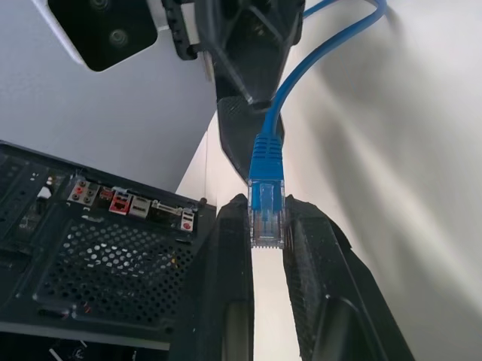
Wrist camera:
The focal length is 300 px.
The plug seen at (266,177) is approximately 1 centimetre in width.
